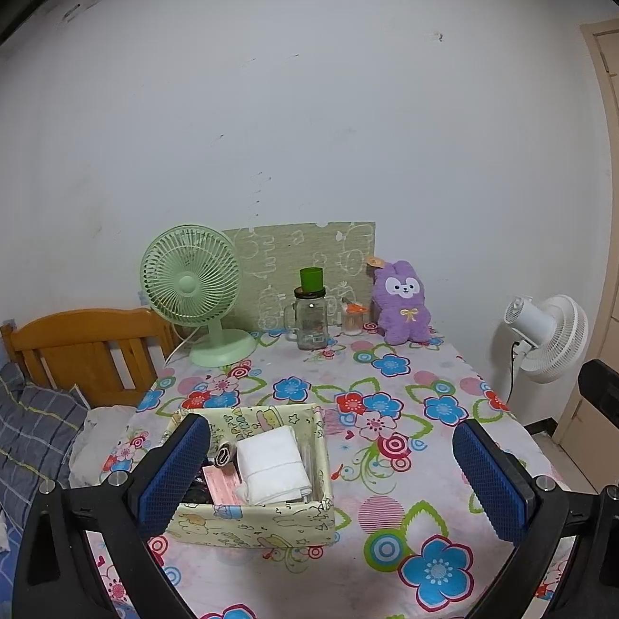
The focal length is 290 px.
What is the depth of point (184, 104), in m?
0.524
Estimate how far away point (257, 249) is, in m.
0.731
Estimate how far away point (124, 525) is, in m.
0.047
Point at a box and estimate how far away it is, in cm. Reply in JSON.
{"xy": [255, 519], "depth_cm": 22.8}
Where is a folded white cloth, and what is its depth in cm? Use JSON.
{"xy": [272, 464], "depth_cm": 28.1}
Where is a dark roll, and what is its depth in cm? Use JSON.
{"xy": [224, 454], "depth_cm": 30.6}
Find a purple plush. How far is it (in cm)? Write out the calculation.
Pixel: (400, 302)
Endpoints: (379, 308), (424, 298)
Size in pixels = sqrt((424 - 379)**2 + (308 - 298)**2) = 46 px
Real size ~ 11.9 cm
Distance from the camera = focal length * real size / size in pixels = 290 * 11.9 / 46 = 75.0 cm
